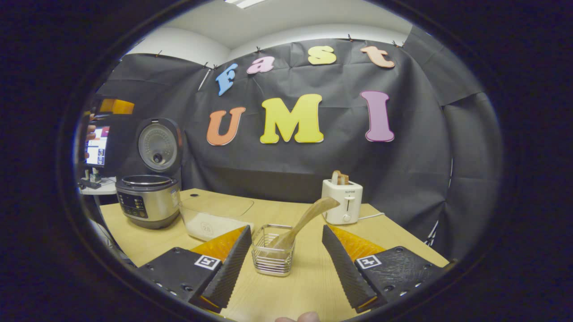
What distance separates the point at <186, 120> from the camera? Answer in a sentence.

The picture puts the point at <186, 120> at a depth of 1001 millimetres.

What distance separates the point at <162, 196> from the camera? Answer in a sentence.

The picture puts the point at <162, 196> at a depth of 317 millimetres.

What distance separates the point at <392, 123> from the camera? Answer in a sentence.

The picture puts the point at <392, 123> at a depth of 540 millimetres.

